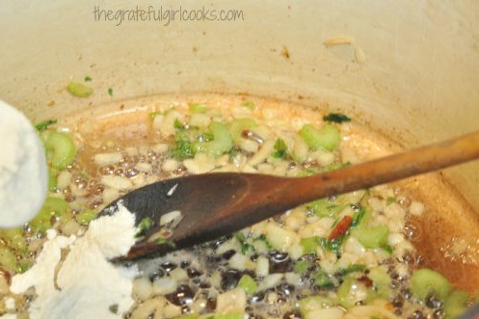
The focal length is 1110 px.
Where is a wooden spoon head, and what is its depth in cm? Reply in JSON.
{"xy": [197, 209], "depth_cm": 39.6}
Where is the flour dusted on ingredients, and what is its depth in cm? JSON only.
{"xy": [78, 298], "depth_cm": 38.2}
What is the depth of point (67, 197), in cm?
43.6
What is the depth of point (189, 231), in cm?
38.8
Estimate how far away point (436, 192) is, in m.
0.45
